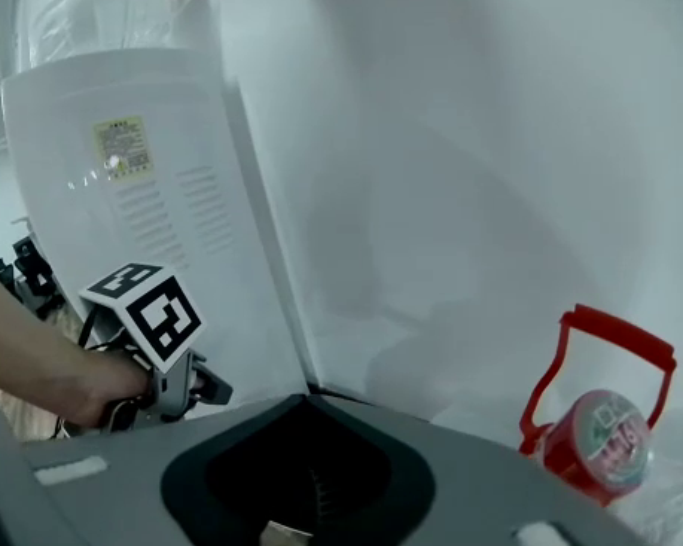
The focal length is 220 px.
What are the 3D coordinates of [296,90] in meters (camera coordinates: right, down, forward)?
(-0.050, -0.233, 0.241)

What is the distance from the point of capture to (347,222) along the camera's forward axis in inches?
12.06

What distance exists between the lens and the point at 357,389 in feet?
1.605

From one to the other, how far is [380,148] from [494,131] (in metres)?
0.121

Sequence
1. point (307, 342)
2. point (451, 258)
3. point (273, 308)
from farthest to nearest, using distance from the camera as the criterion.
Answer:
point (307, 342) > point (273, 308) > point (451, 258)

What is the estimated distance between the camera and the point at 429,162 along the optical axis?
229 millimetres

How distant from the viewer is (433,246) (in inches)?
10.66

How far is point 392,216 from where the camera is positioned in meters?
0.276

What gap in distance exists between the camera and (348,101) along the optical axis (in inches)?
9.02

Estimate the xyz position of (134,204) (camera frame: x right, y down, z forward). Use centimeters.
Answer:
(-21.9, -8.0, 18.1)

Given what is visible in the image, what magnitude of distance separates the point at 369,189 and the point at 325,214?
7.5cm

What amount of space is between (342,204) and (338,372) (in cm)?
37.5

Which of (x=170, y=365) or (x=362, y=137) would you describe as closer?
(x=170, y=365)

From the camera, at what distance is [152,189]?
0.638 ft

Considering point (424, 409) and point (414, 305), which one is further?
point (424, 409)

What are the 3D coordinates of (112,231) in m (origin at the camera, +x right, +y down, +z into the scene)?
(-0.235, -0.049, 0.164)

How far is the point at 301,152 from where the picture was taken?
28.3 centimetres

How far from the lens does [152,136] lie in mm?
180

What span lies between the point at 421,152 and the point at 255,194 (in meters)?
0.238

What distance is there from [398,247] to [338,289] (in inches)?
4.96

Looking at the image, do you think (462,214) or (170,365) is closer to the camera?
(170,365)

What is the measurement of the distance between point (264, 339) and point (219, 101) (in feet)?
1.261

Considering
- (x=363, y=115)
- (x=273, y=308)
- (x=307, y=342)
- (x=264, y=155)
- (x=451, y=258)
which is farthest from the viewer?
(x=307, y=342)
